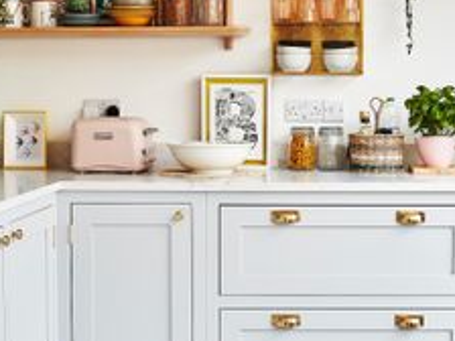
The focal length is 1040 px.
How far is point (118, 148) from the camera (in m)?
3.848
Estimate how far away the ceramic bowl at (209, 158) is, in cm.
374.4
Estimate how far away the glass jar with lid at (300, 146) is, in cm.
402.3
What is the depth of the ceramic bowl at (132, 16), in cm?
398.2
